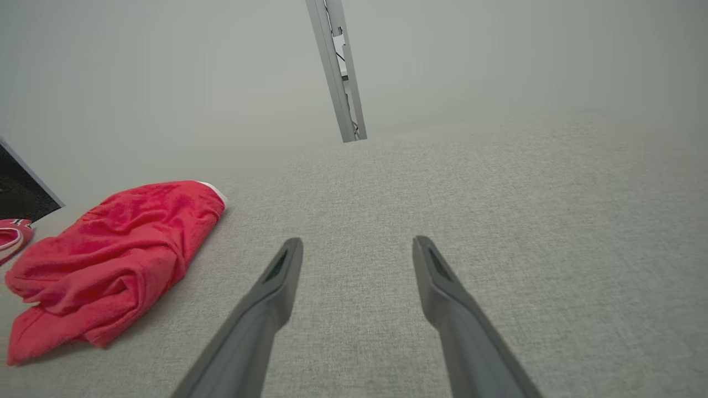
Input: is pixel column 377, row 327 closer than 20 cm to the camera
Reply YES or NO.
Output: YES.
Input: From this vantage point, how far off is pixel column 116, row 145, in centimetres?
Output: 73.3
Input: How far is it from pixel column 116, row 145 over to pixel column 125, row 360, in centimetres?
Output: 80.3
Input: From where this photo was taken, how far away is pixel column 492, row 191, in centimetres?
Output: 24.1
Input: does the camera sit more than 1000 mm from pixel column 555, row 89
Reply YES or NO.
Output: NO.
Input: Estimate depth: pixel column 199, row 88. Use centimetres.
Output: 64.8
